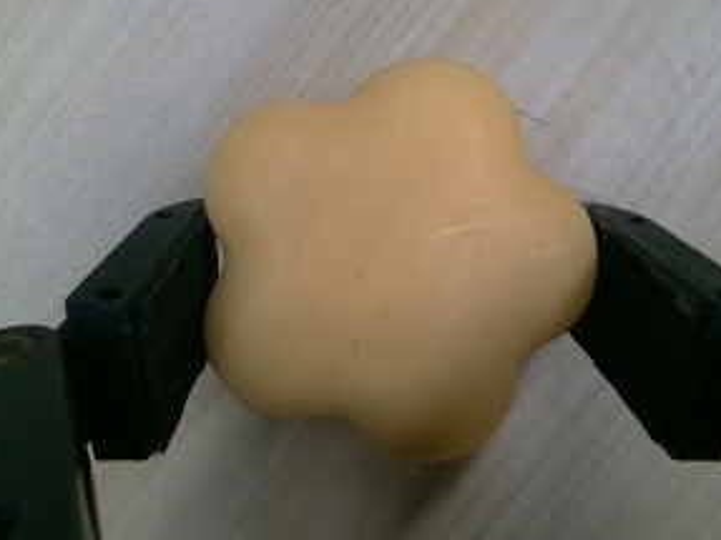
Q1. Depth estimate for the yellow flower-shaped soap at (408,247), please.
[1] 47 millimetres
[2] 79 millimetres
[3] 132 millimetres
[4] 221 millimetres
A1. 2

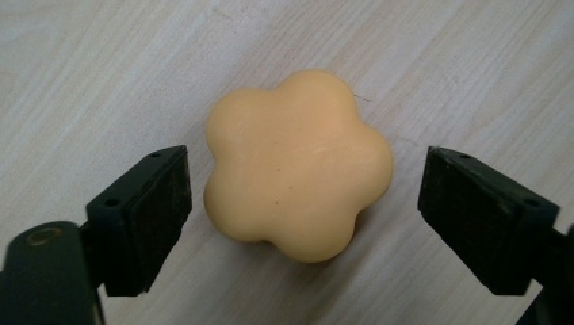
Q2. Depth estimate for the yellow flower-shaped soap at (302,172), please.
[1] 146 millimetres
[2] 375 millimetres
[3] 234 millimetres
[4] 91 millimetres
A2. 4

